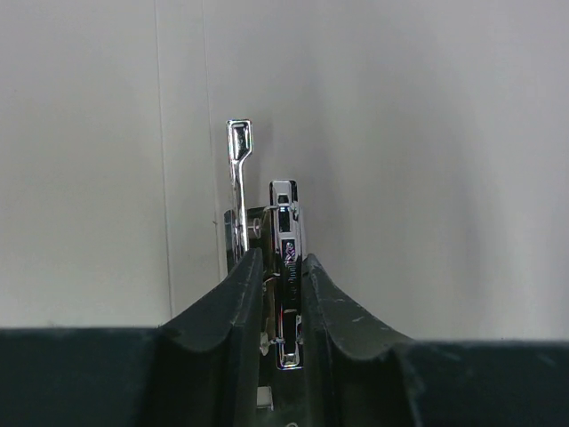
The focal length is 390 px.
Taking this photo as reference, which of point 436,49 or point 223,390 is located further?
point 436,49

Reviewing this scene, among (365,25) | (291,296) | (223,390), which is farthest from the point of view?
(365,25)

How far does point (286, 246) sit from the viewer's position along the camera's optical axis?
0.450ft

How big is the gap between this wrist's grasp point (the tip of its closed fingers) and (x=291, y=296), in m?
0.019

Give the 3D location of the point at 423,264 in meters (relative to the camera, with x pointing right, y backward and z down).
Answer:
(0.063, -0.176, 0.023)

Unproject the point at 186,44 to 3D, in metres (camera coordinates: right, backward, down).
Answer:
(-0.043, -0.168, -0.074)

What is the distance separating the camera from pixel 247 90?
17.0 cm

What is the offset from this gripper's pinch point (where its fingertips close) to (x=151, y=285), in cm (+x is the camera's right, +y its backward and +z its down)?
(-5.2, -0.5, 1.0)

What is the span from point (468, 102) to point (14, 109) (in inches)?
8.00

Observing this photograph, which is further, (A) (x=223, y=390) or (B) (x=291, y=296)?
(B) (x=291, y=296)

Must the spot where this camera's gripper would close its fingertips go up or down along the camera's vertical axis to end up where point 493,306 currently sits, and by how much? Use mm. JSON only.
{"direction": "down", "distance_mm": 24}

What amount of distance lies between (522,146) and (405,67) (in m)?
0.071

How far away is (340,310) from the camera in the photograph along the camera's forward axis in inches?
3.51

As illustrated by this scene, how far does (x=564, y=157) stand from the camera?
19.5cm

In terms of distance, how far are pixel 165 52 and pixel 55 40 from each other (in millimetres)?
45

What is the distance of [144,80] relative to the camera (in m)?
0.163

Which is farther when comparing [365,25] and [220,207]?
[365,25]

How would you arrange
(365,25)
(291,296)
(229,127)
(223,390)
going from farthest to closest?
(365,25), (229,127), (291,296), (223,390)

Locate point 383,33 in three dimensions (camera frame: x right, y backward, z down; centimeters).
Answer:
(4.8, -18.5, -8.7)

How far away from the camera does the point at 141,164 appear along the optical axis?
0.522 feet

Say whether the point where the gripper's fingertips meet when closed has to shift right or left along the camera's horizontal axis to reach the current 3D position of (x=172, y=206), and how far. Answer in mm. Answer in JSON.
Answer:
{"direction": "left", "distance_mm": 44}

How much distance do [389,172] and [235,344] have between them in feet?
0.431

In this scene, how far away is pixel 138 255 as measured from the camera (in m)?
0.155

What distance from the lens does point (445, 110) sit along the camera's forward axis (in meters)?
0.186

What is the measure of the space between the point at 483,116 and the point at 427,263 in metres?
0.079

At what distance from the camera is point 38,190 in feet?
0.496

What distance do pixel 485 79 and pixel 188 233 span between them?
163 millimetres
